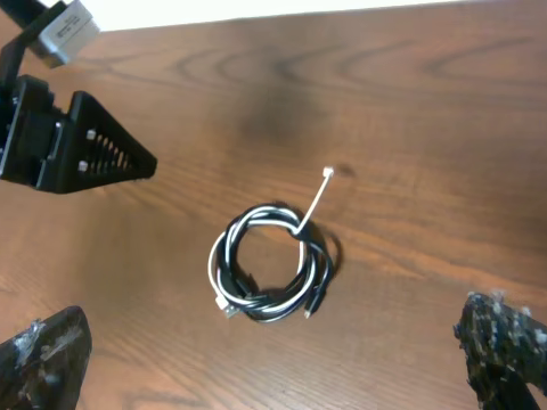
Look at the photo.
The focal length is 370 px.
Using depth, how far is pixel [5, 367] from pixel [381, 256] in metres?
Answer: Approximately 0.339 meters.
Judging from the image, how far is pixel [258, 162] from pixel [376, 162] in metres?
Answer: Just about 0.146 meters.
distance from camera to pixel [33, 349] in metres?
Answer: Maybe 0.072 meters.
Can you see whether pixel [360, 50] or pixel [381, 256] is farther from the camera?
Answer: Pixel [360, 50].
